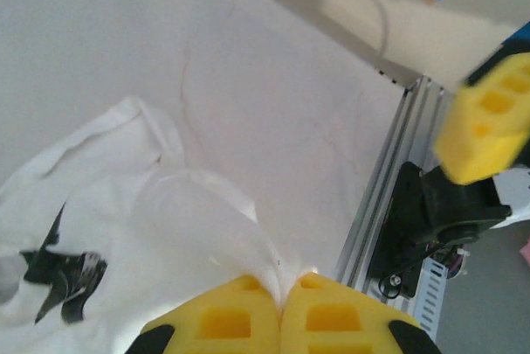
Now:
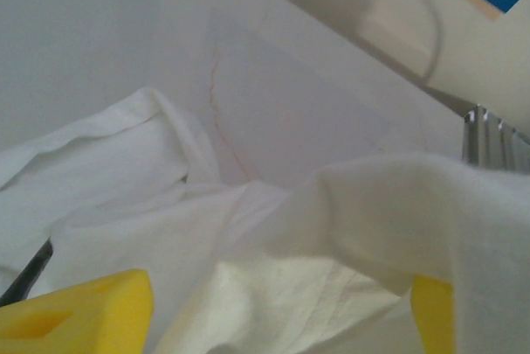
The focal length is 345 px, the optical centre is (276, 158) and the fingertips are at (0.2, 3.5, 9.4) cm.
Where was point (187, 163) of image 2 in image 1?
[160, 148]
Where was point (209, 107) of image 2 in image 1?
[179, 101]
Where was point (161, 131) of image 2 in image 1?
[142, 125]
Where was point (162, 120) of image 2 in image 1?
[143, 117]
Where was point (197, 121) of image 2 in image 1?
[167, 117]
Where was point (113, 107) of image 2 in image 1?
[111, 109]
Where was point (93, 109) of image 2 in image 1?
[98, 112]
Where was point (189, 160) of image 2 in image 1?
[161, 146]
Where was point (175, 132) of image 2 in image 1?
[151, 128]
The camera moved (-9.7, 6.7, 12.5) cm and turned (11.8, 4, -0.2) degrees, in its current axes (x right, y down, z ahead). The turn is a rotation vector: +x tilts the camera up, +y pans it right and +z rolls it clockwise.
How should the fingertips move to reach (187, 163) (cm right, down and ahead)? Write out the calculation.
Match in image 1: (160, 148)
Lens distortion: small
Without the rotation = (160, 148) rotated by (-11.8, -4, 0.2) degrees = (130, 220)
Parallax in x = 130 - 187 = -57 px
Pixels from centre = 130 - 276 = -146 px
Depth = (focal length · move right - pixels from centre · move ahead) / parallax = (345 · (-9.7) - (-146) · 12.5) / (-57) = (-3346.5 - (-1825)) / (-57) = -1521.5 / (-57) = 26.7 cm
Right of the camera = (x - centre x) · depth / focal length = (187 - 276) · 26.7 / 345 = -6.9 cm
Down from the camera = (y - centre y) · depth / focal length = (163 - 158) · 26.7 / 345 = 0.4 cm
From the fingertips = (right, down, depth) - fingertips = (-6.9, 0.4, 26.7) - (0.2, 3.5, 9.4) = (-7.1, -3.1, 17.3) cm
Between the fingers? no
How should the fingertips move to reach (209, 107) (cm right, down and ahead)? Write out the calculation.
Match in image 1: (179, 101)
Lens distortion: small
Without the rotation = (179, 101) rotated by (-11.8, -4, 0.2) degrees = (154, 172)
Parallax in y = 172 - 107 = 65 px
Pixels from centre = 172 - 158 = 14 px
Depth = (focal length · move down - pixels from centre · move ahead) / parallax = (345 · 6.7 - 14 · 12.5) / 65 = (2311.5 - 175) / 65 = 2136.5 / 65 = 32.9 cm
Right of the camera = (x - centre x) · depth / focal length = (209 - 276) · 32.9 / 345 = -6.4 cm
Down from the camera = (y - centre y) · depth / focal length = (107 - 158) · 32.9 / 345 = -4.9 cm
From the fingertips = (right, down, depth) - fingertips = (-6.4, -4.9, 32.9) - (0.2, 3.5, 9.4) = (-6.6, -8.4, 23.5) cm
Between the fingers? no
